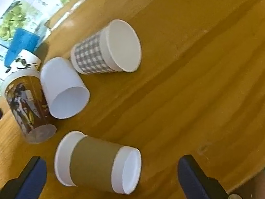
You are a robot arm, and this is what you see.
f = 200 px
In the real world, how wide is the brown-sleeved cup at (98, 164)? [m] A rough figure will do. approx. 0.05 meters
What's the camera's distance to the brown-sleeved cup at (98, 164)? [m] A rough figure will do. approx. 0.20 meters
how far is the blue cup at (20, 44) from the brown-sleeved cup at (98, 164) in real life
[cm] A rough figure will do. approx. 35 centimeters
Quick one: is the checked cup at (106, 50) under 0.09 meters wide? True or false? true
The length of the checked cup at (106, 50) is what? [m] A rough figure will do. approx. 0.10 meters
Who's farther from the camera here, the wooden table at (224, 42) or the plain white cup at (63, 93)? the plain white cup
